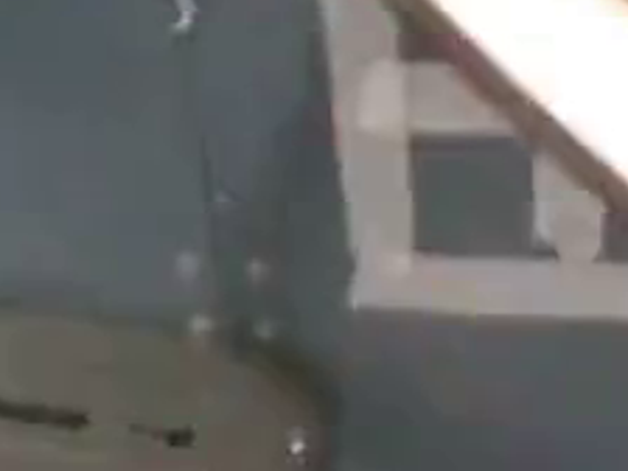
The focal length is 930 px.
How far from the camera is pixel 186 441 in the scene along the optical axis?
57.6 centimetres

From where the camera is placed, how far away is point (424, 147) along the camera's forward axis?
21.73 inches

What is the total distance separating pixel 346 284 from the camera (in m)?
0.608

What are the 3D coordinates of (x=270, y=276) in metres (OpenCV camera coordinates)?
(-0.026, 0.027, 0.619)

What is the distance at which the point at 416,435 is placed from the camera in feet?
2.137

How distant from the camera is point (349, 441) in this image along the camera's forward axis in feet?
2.193

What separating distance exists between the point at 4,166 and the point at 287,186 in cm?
18.0

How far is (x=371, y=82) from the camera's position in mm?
542

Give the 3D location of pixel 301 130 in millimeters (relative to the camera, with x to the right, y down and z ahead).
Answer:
(-5, -61, 566)

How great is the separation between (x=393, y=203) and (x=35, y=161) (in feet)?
0.740

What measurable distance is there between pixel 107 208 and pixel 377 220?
0.173 m

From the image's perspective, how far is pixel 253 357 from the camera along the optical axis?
2.107ft

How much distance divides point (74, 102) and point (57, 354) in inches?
6.42

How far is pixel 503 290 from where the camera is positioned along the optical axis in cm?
58.2

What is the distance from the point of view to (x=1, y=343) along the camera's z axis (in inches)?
25.42

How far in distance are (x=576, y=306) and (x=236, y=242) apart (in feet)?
0.726

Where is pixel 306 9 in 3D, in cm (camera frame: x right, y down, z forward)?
(-0.1, -12.4, 53.2)

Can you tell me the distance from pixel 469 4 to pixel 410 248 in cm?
30.7
